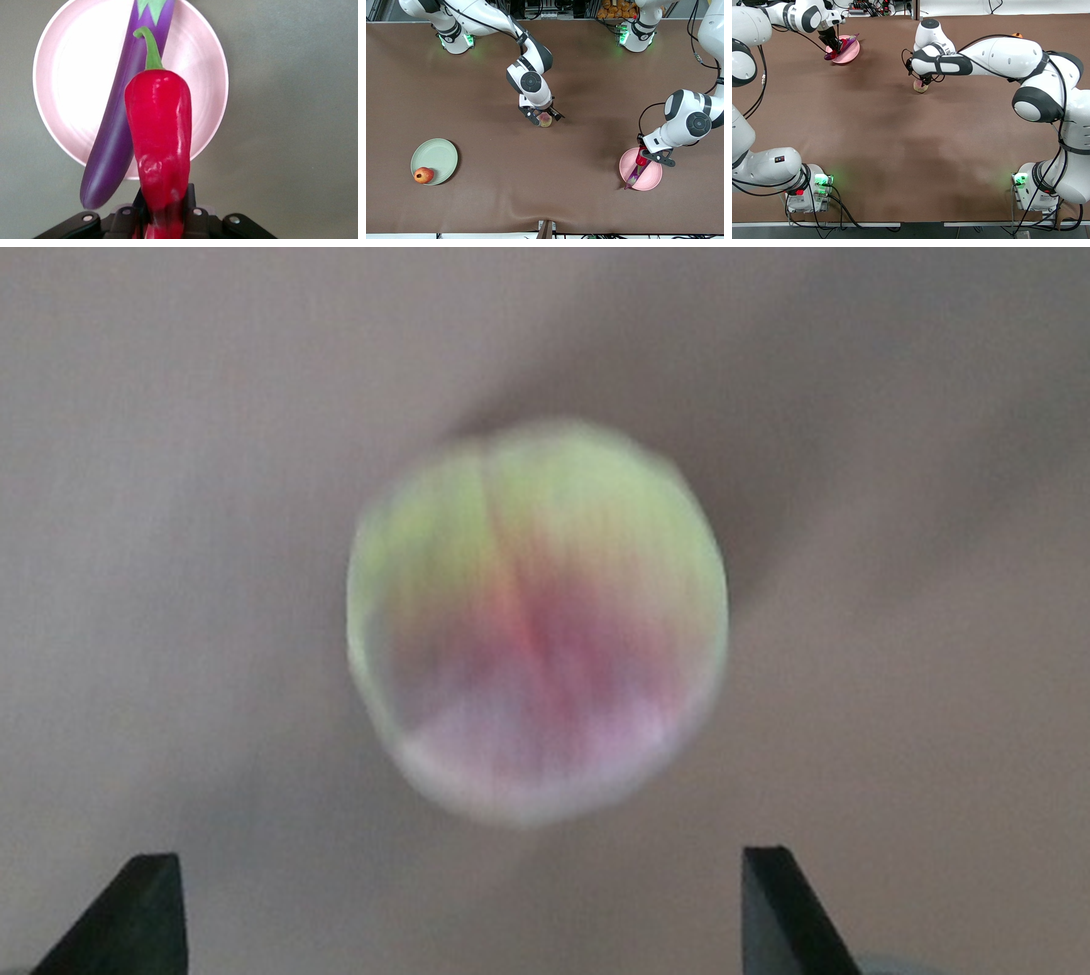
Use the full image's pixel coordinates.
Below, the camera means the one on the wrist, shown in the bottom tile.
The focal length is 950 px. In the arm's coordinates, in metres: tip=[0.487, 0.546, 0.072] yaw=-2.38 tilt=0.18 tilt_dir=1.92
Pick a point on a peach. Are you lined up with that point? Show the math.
Peach: at (538, 622)
Going straight down, the gripper lands at: (475, 804)
Gap right in the image ≈ 0.013 m
Gap up in the image ≈ 0.041 m
Image right, in the arm's axes = (cos(yaw), sin(yaw)) = (cos(-2.38), sin(-2.38)) = (-0.724, -0.690)
Image up, in the arm's axes = (-sin(yaw), cos(yaw)) = (0.690, -0.724)
Move = gap right × image right + gap up × image up = 0.013 × (-0.724, -0.690) + 0.041 × (0.690, -0.724) = (0.019, -0.039) m
Target = tip + move = (0.487, 0.546) + (0.019, -0.039) = (0.506, 0.507) m
Distance to move = √(0.019² + (-0.039)²) = 0.043 m
Lined up (within 0.02 m)? 0.043 ≥ 0.02, so no
